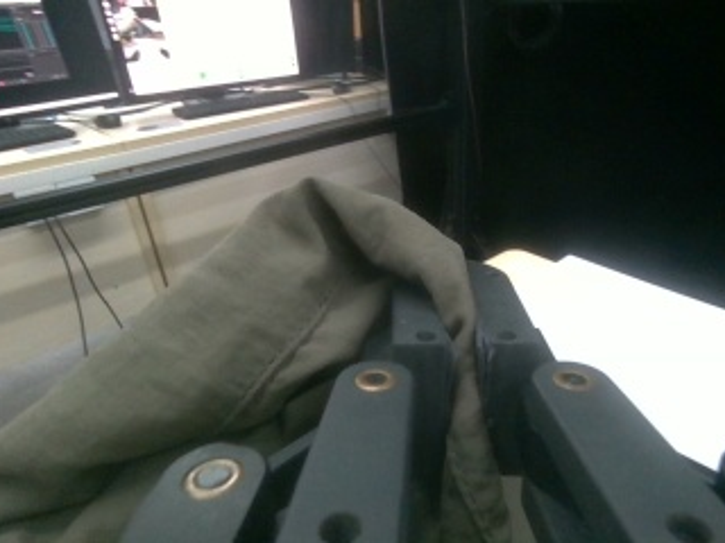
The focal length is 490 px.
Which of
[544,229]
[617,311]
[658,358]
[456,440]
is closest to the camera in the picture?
[456,440]

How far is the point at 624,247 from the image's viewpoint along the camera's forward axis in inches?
51.20

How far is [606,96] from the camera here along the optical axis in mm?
1219

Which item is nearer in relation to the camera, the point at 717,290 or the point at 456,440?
the point at 456,440

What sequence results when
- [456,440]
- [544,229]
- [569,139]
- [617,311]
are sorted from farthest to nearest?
1. [544,229]
2. [569,139]
3. [617,311]
4. [456,440]

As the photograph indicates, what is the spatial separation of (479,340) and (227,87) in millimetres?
1828

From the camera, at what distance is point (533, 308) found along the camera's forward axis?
60.0 centimetres

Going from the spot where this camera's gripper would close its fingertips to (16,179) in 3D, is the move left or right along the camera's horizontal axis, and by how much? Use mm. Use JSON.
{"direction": "left", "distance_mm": 790}

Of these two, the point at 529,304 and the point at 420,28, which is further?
the point at 420,28

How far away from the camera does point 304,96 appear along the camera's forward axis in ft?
5.673

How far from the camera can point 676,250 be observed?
3.880ft

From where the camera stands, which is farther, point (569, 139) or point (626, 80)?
point (569, 139)

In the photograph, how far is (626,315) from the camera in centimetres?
57.1

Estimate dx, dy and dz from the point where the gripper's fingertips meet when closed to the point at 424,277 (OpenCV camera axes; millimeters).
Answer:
(-6, -6, -17)

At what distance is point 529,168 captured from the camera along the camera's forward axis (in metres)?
1.468

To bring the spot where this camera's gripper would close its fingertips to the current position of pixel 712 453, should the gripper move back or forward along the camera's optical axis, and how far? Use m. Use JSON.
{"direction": "forward", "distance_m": 0.279}

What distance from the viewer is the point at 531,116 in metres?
1.413

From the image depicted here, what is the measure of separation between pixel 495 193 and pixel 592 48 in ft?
1.720

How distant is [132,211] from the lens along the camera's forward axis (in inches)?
54.72

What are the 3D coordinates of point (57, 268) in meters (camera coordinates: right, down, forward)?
(-0.756, -0.009, 1.279)

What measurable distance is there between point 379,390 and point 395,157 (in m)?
1.933

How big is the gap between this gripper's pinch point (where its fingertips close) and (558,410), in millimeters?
53

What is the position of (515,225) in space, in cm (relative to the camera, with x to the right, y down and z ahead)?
(50.3, -15.3, 157.9)

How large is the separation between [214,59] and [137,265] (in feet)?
2.416

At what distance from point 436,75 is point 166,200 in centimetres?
86.5

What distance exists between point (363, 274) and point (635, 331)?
535mm

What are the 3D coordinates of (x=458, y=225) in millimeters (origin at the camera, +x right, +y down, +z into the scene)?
(324, -156, 1627)
